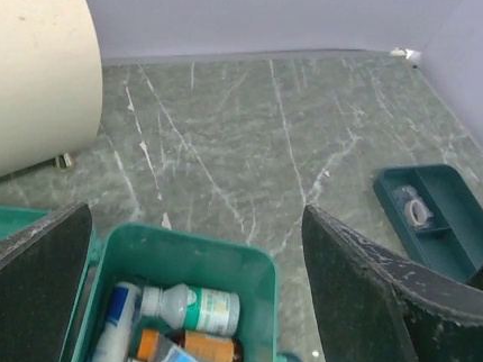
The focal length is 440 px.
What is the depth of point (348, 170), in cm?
67.3
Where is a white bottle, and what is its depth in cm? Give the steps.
Position in the image: (187, 307)
Edges: (142, 301), (238, 315)
Apparent span = √((238 − 142)² + (315 − 301)²) = 97 px
Physical span ≈ 9.8 cm
Depth = focal length × physical span / apparent span = 440 × 9.8 / 97 = 44.5 cm
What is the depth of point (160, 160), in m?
0.60
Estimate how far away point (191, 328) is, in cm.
43.8
